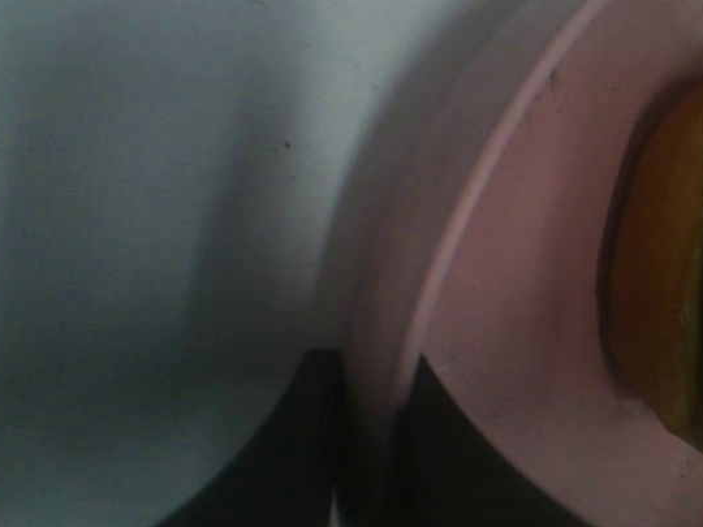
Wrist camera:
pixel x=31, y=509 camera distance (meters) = 0.113
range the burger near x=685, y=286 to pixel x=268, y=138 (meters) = 0.092
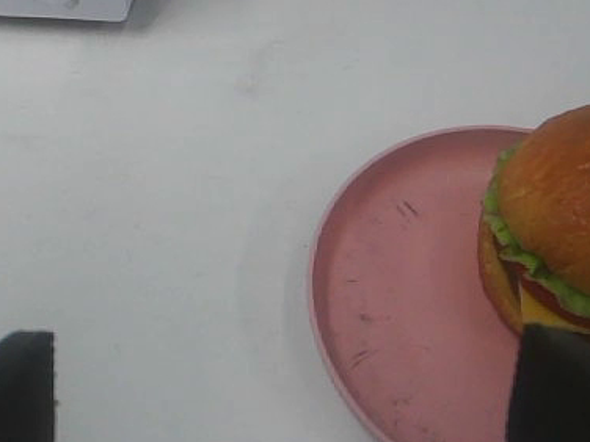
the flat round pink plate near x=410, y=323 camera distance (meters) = 0.389
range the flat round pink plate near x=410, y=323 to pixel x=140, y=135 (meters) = 0.199
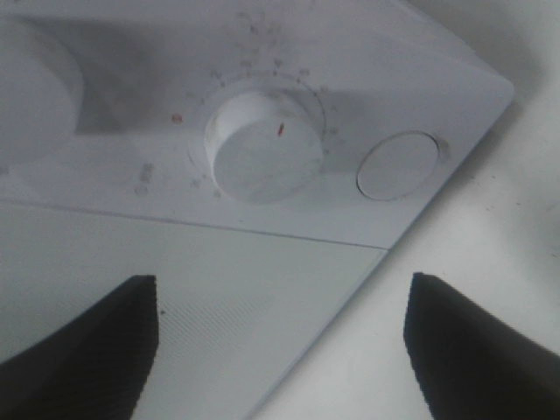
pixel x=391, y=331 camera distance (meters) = 0.229
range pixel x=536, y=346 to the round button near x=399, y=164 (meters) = 0.103
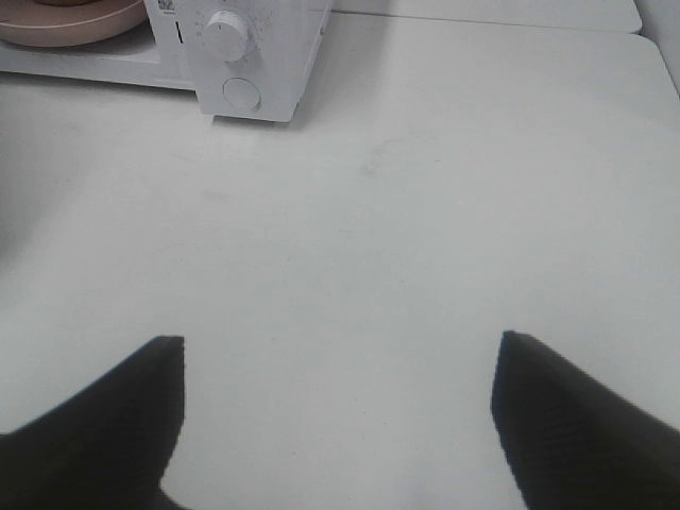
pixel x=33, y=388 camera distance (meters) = 0.369
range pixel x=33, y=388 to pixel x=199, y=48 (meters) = 0.302
